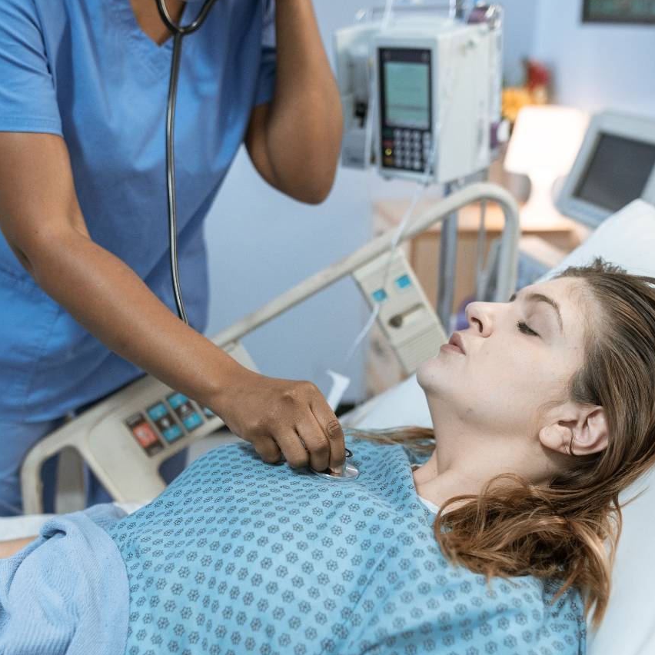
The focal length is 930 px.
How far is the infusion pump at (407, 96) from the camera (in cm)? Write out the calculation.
Edge pixels: (419, 11), (419, 183)
True span ~ 29.4 cm
Span in pixels = 183 - 11 = 172 px
Depth = focal length * true span / span in pixels = 930 * 29.4 / 172 = 159.0 cm
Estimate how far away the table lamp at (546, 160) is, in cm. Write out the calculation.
Edge pixels: (553, 105), (527, 232)
True span ~ 35.7 cm
Span in pixels = sqrt((553 - 527)**2 + (232 - 105)**2) = 130 px
Depth = focal length * true span / span in pixels = 930 * 35.7 / 130 = 255.4 cm
